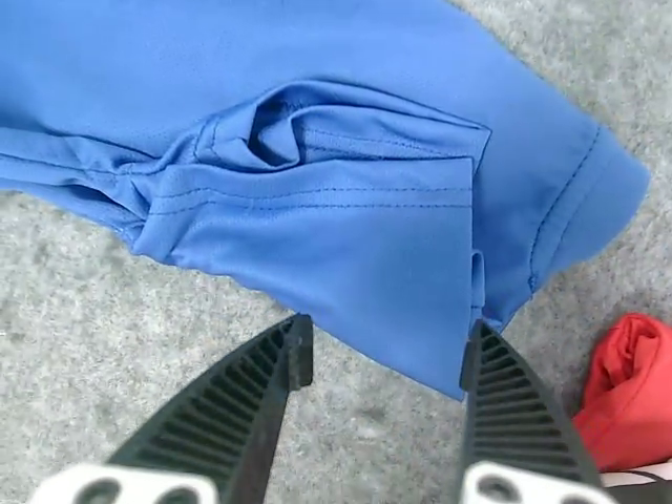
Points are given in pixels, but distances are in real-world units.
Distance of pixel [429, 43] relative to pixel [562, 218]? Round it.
Around 0.08 m.
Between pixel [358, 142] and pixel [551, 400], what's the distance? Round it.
Around 0.11 m.
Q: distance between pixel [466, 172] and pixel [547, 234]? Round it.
Around 0.04 m.
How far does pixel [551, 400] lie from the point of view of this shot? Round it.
Around 0.09 m.
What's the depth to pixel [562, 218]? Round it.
Around 0.17 m.
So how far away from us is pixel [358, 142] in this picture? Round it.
Around 0.17 m.
